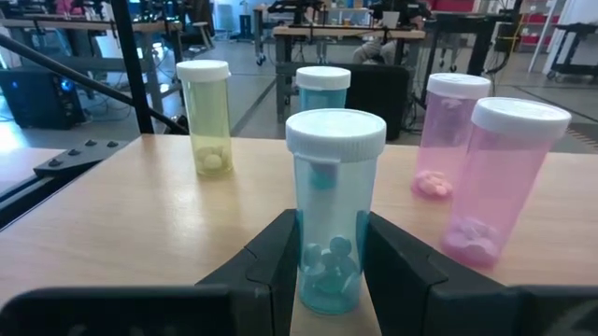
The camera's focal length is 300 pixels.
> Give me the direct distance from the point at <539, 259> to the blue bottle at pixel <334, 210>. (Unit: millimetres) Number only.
94
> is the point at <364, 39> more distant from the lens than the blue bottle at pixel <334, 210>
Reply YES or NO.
YES
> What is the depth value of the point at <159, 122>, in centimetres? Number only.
24.5
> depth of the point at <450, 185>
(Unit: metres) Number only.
0.156
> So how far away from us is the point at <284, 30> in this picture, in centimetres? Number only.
247.1
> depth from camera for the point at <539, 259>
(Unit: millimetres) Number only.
117
